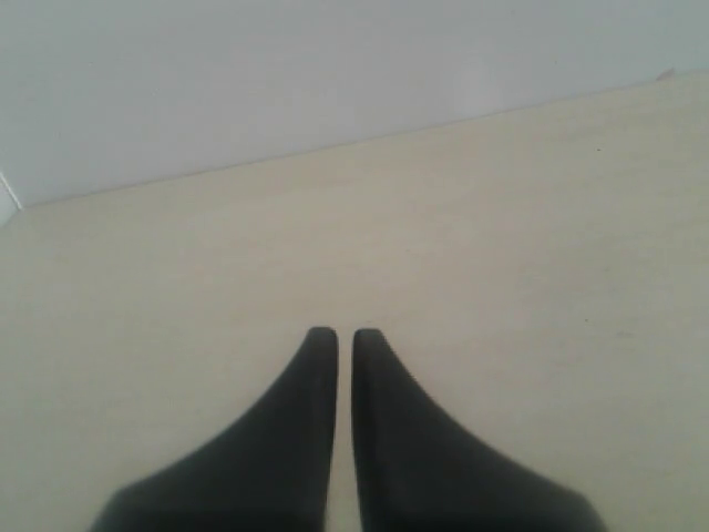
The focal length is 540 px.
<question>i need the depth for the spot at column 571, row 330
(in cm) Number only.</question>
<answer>32.2</answer>
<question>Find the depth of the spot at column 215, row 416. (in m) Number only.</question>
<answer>0.323</answer>
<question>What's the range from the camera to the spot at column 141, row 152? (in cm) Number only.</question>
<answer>56.3</answer>
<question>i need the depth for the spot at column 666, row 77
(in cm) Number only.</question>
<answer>54.2</answer>
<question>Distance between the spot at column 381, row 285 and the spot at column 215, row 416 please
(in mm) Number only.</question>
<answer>139</answer>
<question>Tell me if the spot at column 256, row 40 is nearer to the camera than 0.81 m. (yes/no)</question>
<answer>yes</answer>
